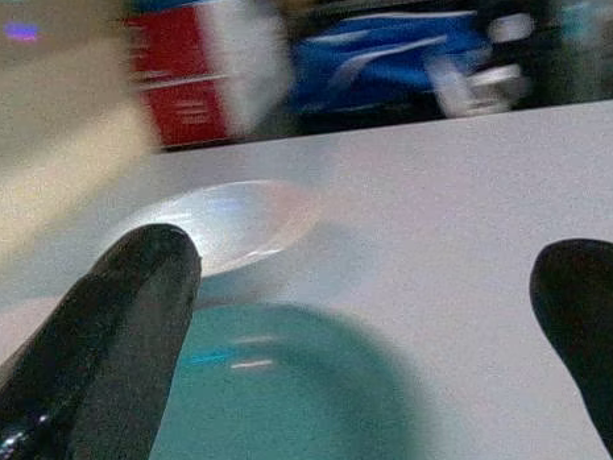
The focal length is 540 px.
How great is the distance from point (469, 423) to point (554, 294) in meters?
0.182

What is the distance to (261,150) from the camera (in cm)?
75.1

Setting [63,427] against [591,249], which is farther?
[591,249]

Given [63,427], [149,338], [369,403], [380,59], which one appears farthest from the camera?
[380,59]

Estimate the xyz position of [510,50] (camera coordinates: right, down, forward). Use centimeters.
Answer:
(35.9, -31.5, 91.0)

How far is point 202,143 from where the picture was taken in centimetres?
85.4

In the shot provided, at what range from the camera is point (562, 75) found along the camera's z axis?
900 millimetres

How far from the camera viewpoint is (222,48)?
800 millimetres

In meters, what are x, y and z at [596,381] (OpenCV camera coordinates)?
(0.047, 0.024, 0.084)

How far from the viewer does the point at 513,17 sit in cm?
88.7

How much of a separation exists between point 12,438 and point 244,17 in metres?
0.898

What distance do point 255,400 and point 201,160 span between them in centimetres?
52.7

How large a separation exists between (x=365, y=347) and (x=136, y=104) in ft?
2.214

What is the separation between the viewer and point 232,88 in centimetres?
81.9

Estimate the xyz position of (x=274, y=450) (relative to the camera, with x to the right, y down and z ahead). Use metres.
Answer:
(-0.015, 0.106, 0.261)

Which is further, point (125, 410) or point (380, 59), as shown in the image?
point (380, 59)

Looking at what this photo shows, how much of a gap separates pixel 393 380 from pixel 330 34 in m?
0.692

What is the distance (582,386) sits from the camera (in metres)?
0.089

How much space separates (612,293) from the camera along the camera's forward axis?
77 mm

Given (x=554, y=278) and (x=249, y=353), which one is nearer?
(x=554, y=278)

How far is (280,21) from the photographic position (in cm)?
100.6

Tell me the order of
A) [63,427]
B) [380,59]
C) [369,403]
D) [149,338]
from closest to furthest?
1. [63,427]
2. [149,338]
3. [369,403]
4. [380,59]

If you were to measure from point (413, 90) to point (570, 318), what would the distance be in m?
0.741
